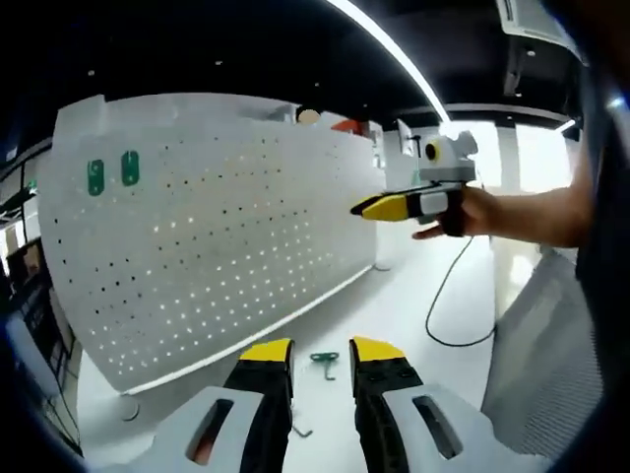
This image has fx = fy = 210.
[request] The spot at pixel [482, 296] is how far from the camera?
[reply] 362 mm
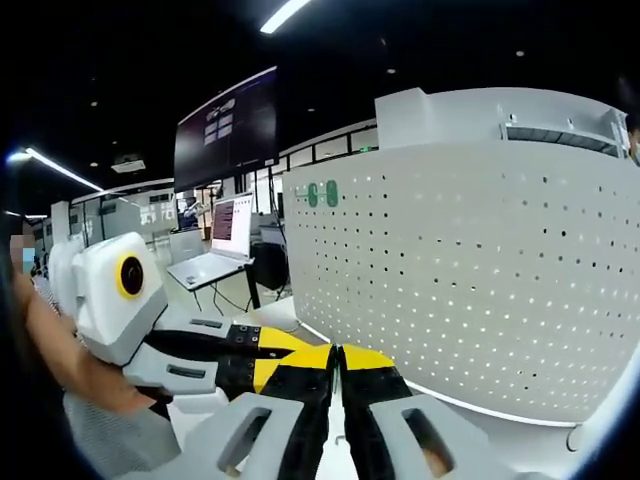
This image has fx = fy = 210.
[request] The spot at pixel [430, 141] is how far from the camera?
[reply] 2244 mm
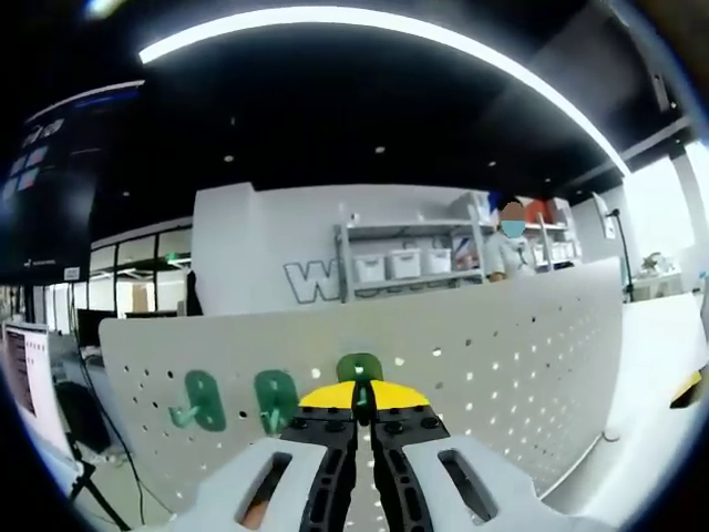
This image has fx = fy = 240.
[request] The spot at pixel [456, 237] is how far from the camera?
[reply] 2886 mm
